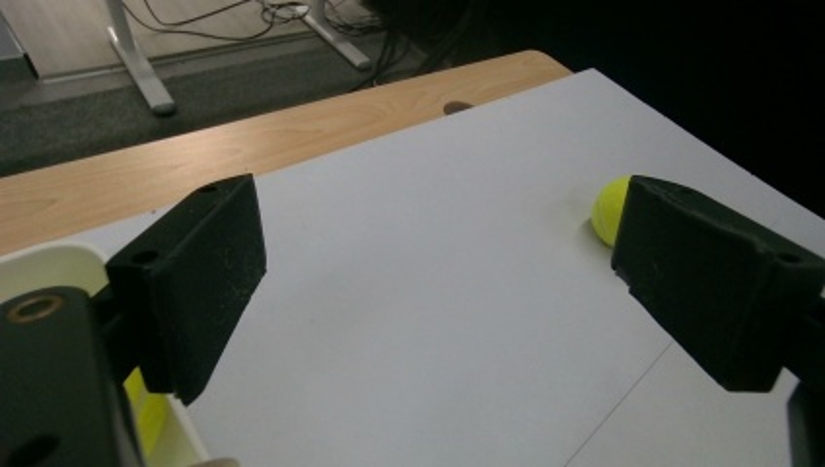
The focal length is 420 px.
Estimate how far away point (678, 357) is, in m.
0.319
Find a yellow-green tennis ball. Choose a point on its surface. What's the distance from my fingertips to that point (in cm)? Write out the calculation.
Where the fingertips would meet: pixel (431, 215), depth ≈ 10.8 cm
Yellow-green tennis ball: pixel (606, 216), depth ≈ 35.6 cm
Forward = object depth - fingertip depth = 35.6 - 10.8 = 24.8 cm
Right of the fingertips ≈ 15.9 cm
Down from the fingertips ≈ -1.0 cm
Distance = √(forward² + right² + down²) = √(24.8² + 15.9² + (-1.0)²) = 29.5 cm
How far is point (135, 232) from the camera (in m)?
0.294
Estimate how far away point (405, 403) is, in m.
0.252
